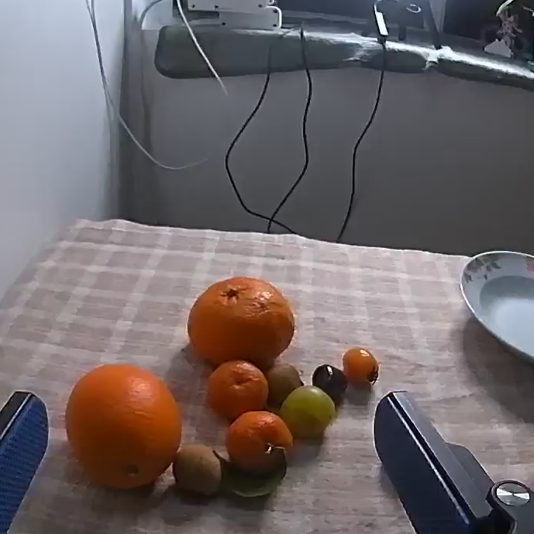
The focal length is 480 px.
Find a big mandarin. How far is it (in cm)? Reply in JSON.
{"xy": [123, 418], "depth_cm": 22.4}
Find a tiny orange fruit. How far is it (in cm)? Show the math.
Pixel: (235, 387)
Edges: (207, 400), (265, 377)
Span in the image = √((265 − 207)² + (400 − 377)²) = 62 px
Physical span ≈ 3.9 cm
Depth = focal length × physical span / span in the image = 480 × 3.9 / 62 = 30.2 cm
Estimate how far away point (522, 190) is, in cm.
68.2
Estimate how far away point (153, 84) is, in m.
0.691
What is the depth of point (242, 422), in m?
0.253
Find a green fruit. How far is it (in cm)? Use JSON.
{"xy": [308, 408], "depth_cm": 27.1}
